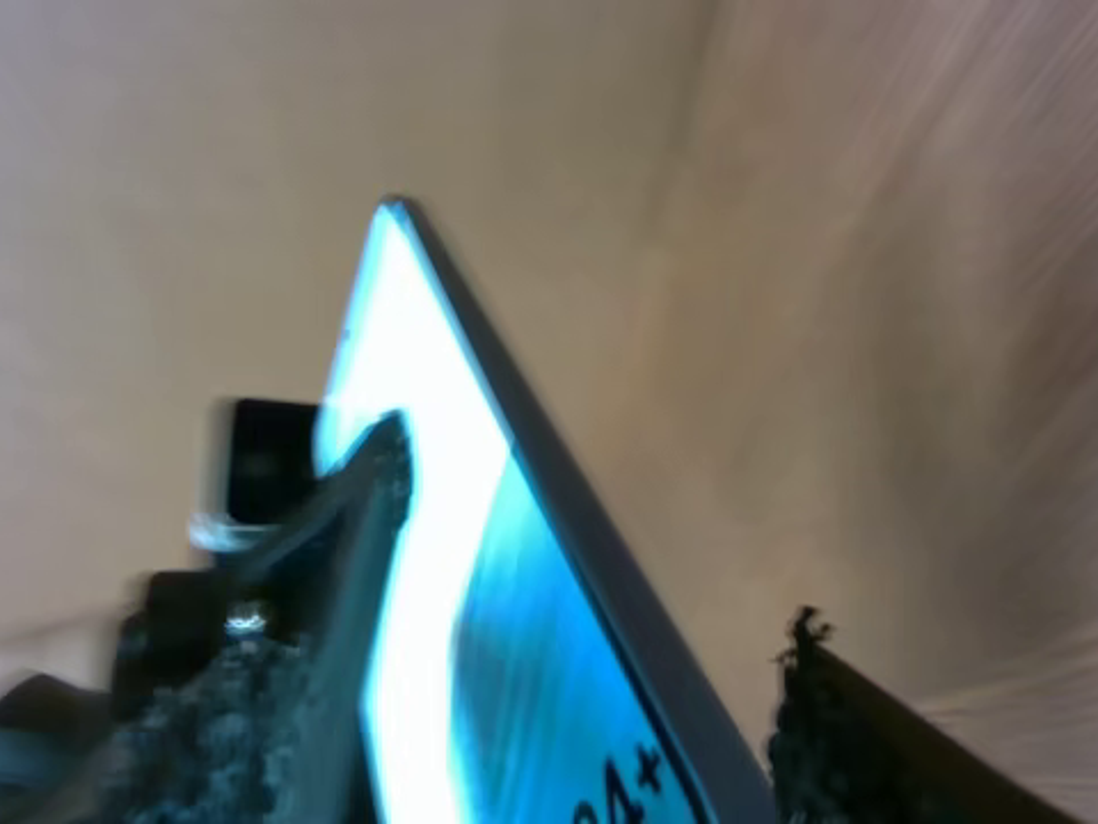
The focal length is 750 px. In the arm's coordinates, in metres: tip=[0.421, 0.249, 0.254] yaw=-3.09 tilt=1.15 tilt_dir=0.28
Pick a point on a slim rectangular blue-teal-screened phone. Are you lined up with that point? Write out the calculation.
Slim rectangular blue-teal-screened phone: at (486, 619)
Going straight down, the gripper lands: right of the image
Error right in the image ≈ -0.017 m
Error up in the image ≈ -0.006 m
Image right, in the arm's axes = (cos(yaw), sin(yaw)) = (cos(-3.09), sin(-3.09)) = (-0.999, -0.052)
Image up, in the arm's axes = (-sin(yaw), cos(yaw)) = (0.052, -0.999)
Move = error right × image right + error up × image up = -0.017 × (-0.999, -0.052) + (-0.006) × (0.052, -0.999) = (0.017, 0.007) m
New position = tip + move = (0.421, 0.249) + (0.017, 0.007) = (0.438, 0.256) m
Distance to move = √(0.017² + 0.007²) = 0.018 m
Lined up (within 0.02 m)? 0.018 < 0.02, so yes
